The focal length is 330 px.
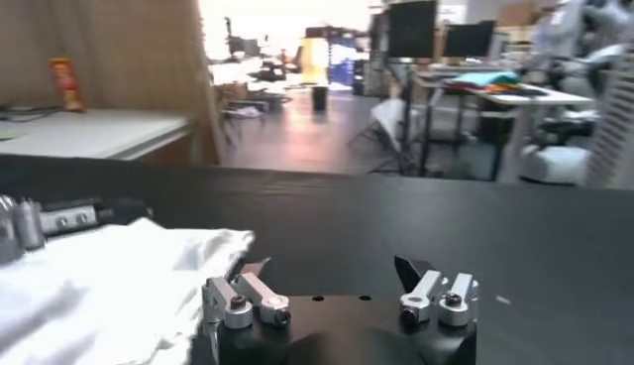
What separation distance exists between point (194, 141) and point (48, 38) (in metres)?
0.88

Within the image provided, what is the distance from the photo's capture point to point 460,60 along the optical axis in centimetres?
369.9

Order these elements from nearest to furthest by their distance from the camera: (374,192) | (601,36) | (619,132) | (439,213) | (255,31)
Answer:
1. (439,213)
2. (374,192)
3. (619,132)
4. (601,36)
5. (255,31)

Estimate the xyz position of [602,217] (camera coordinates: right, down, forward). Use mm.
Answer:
(422, 45, 479)

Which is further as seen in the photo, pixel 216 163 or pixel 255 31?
pixel 255 31

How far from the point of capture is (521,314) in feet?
1.05

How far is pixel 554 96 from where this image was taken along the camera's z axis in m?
1.38

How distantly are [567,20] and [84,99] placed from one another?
292.2cm

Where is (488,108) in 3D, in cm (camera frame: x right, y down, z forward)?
(189.8, -88.0, 361.0)

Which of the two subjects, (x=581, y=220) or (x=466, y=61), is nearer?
(x=581, y=220)

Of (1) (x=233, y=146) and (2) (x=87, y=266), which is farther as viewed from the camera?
(1) (x=233, y=146)

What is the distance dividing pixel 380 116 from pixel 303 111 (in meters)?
2.25

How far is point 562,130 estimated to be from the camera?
1280 millimetres

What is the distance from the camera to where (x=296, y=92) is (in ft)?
20.48

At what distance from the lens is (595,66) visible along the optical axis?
200.3 centimetres

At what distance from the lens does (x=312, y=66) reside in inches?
246.54

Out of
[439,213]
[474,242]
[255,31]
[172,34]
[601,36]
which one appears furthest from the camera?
[255,31]

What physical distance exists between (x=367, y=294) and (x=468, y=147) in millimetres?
3364

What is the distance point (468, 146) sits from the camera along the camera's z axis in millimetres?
3360

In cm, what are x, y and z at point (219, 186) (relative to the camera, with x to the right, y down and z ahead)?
(-18.6, -0.1, 61.0)

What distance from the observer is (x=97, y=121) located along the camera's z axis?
1188 millimetres

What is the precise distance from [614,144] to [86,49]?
2.08 m

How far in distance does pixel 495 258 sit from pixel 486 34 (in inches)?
153.46
